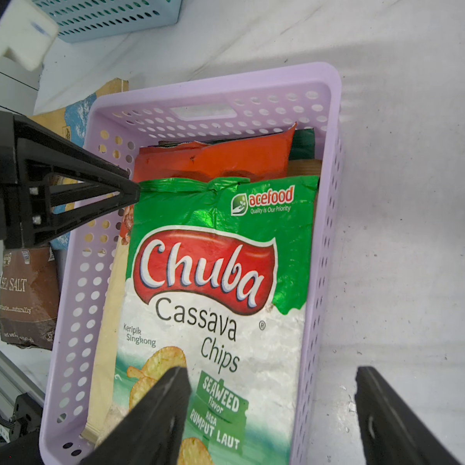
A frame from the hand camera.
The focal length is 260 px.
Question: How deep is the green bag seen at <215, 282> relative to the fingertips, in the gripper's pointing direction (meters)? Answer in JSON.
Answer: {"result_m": 0.103}

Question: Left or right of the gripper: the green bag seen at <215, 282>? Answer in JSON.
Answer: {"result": "left"}

